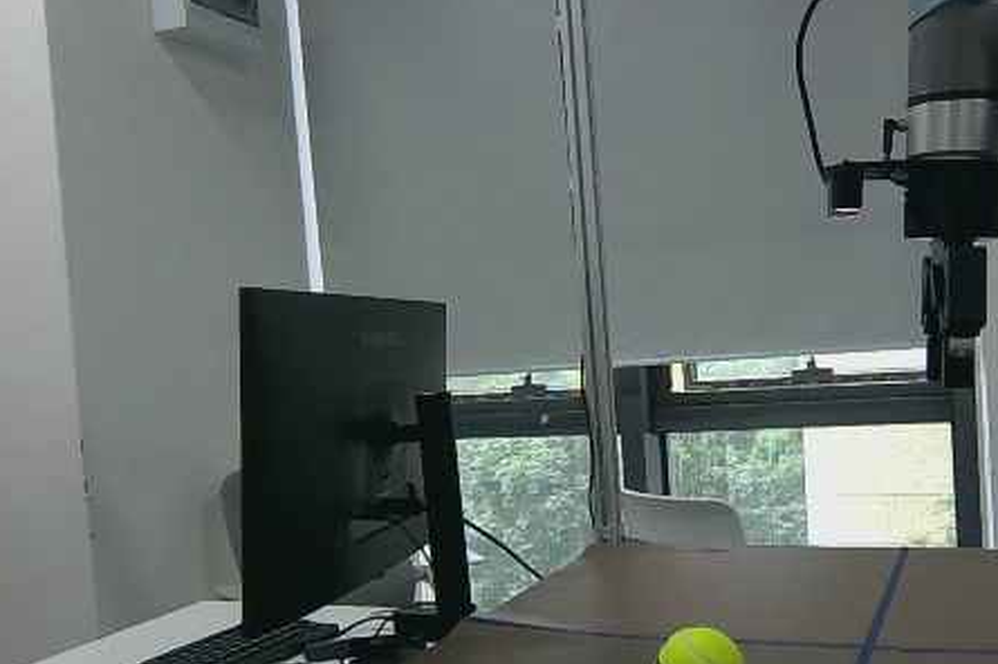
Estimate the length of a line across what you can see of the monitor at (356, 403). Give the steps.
True size ≈ 31.1 cm
Edge pixels: (356, 297), (356, 586)
Size in pixels = 586 − 297 = 289 px
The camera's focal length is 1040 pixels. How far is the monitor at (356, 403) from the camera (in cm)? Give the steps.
Depth = focal length × true size ÷ size in pixels = 1040 × 31.1 ÷ 289 = 111.9 cm
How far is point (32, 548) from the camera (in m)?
2.11
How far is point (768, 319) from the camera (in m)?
2.50
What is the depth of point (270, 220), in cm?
265.5
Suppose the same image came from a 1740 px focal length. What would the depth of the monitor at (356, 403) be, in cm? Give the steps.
Depth = focal length × true size ÷ size in pixels = 1740 × 31.1 ÷ 289 = 187.2 cm
